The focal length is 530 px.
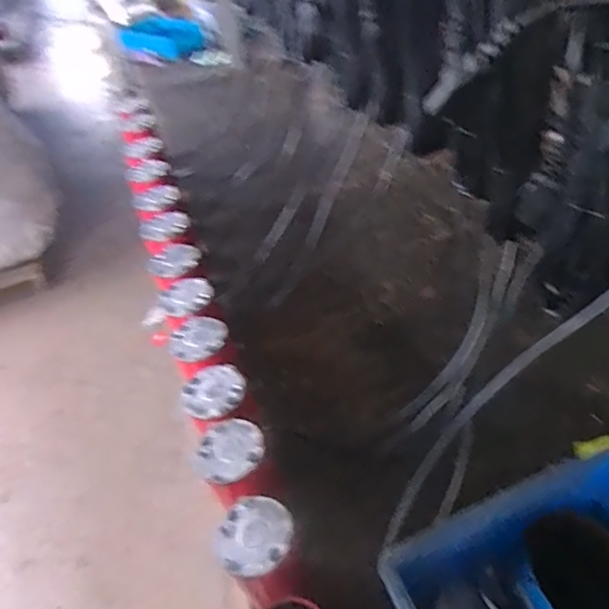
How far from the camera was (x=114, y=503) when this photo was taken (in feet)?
5.521

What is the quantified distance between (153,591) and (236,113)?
1355 millimetres

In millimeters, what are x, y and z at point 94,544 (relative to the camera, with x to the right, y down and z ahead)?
(-607, 697, 1601)

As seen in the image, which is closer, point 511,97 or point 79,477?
point 511,97

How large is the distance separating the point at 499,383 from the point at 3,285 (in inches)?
99.74

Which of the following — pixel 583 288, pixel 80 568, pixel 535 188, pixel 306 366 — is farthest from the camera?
pixel 80 568

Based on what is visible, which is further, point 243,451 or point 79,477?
point 79,477

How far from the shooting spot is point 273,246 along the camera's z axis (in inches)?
37.07

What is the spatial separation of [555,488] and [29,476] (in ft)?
5.698

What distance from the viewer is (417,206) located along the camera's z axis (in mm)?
1176

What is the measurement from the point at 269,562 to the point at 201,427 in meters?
0.184

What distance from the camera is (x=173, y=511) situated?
162.0 centimetres

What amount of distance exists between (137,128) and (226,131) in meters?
0.311

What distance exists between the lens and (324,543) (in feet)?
2.144

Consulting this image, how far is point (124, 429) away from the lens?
1.860m

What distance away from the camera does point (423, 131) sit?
645 millimetres

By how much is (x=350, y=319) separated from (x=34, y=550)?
1283 millimetres

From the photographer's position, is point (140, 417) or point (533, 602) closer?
point (533, 602)

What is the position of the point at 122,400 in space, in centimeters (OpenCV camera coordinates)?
(-64.9, 34.3, 195.5)

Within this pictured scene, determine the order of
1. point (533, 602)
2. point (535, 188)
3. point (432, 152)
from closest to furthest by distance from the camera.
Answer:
point (535, 188), point (533, 602), point (432, 152)

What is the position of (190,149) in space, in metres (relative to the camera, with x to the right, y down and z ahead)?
(-0.334, -0.460, 1.585)

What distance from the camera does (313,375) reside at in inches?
34.65

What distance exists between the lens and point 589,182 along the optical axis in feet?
1.277
